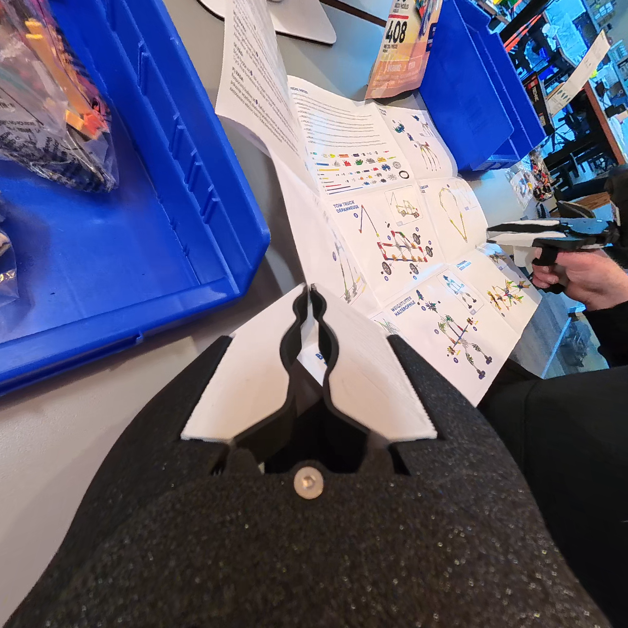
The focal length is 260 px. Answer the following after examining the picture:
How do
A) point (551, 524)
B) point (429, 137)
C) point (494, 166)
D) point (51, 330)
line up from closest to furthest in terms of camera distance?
point (51, 330), point (551, 524), point (429, 137), point (494, 166)

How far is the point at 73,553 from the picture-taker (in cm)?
4.6

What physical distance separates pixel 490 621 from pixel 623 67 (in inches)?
318.61

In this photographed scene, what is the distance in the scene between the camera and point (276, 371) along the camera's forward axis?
81 mm

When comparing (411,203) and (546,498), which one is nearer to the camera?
(546,498)

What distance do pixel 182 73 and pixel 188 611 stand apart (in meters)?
0.203

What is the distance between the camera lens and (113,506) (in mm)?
51

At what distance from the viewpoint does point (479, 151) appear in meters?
0.478

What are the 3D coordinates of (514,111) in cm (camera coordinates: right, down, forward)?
(42.9, -43.5, 56.5)

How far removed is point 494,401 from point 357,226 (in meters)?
0.263

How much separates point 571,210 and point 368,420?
784 mm

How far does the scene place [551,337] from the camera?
3.041m

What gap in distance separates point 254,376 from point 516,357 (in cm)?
311.8

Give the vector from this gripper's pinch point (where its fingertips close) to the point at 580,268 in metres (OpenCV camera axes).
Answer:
(0.420, -0.057, 0.264)

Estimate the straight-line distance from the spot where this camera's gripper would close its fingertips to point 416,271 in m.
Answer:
0.258

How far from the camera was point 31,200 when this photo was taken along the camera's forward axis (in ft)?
0.551

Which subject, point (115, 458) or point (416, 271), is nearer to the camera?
point (115, 458)

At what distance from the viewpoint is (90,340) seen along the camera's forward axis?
12.9 centimetres

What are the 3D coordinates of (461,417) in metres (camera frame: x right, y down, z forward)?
(0.038, 0.027, 0.068)

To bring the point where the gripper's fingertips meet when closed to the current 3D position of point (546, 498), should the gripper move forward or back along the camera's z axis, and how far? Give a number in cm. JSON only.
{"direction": "forward", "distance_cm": 5.9}

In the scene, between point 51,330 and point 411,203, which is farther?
point 411,203

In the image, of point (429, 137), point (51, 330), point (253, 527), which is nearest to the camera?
point (253, 527)

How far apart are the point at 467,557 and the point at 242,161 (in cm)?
30.7

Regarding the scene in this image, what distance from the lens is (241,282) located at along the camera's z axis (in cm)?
16.7

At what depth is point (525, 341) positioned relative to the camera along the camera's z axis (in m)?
2.670

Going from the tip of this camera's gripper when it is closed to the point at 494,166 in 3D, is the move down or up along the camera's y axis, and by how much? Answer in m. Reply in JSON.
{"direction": "up", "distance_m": 0.288}

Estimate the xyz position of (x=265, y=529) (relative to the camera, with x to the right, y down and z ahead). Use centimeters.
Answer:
(-0.8, 3.7, 4.5)
